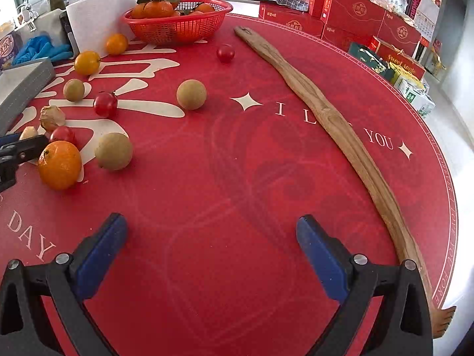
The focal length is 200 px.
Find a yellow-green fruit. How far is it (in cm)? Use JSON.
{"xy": [192, 94], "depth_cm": 15.5}
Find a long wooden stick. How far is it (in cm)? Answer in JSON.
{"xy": [329, 118], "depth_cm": 15.7}
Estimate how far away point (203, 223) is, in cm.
11.4
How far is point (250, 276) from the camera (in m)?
0.095
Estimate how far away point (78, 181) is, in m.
0.127
